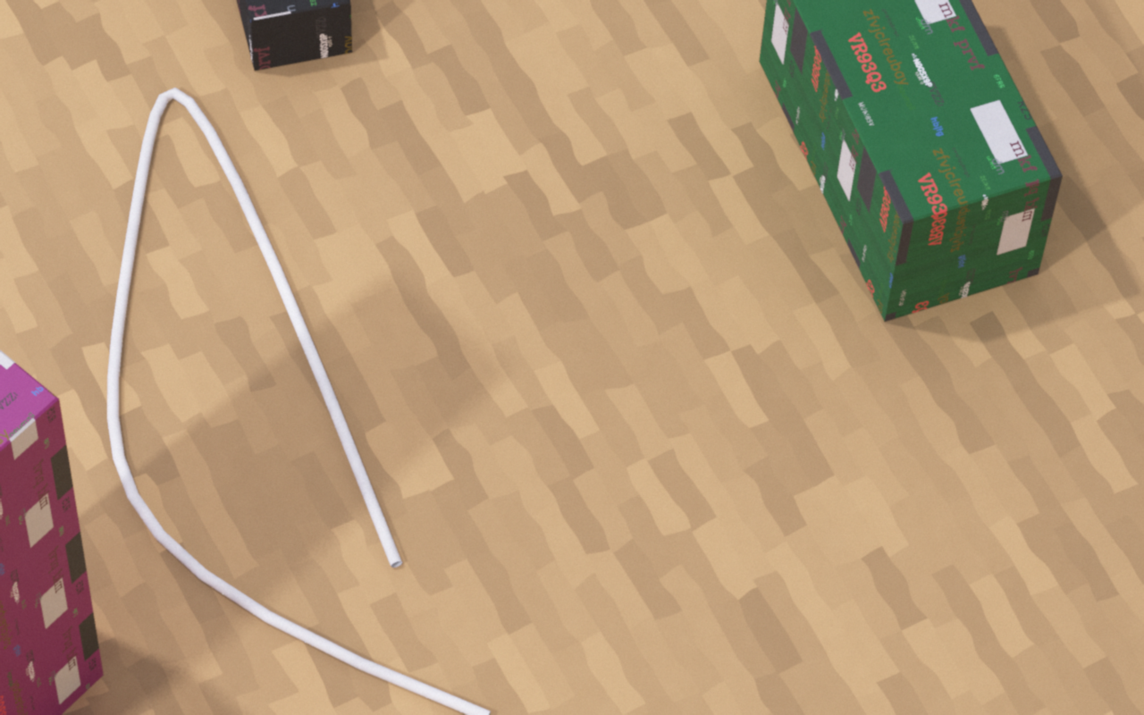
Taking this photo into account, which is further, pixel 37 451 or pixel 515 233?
pixel 515 233

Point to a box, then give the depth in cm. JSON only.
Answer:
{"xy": [914, 144], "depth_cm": 156.4}

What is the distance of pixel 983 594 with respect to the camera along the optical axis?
154.7cm

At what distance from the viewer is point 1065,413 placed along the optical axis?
5.217 ft

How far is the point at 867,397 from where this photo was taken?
1.591 metres

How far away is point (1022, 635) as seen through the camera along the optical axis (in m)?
1.538

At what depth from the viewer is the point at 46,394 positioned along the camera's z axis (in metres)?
1.335

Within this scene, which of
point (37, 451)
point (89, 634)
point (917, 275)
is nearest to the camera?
point (37, 451)

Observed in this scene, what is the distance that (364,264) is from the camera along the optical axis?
1.616m

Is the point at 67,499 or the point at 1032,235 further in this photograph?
the point at 1032,235

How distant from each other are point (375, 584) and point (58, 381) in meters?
0.157

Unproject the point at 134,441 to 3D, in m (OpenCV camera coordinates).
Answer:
(-0.174, 0.033, 1.571)

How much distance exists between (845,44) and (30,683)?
415mm

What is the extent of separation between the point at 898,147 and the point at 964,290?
0.080 metres

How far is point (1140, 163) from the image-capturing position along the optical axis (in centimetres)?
165.4

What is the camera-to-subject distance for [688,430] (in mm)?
1581

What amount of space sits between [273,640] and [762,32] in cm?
33.9

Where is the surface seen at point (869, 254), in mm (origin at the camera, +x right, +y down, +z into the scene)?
(120, -42, 1601)
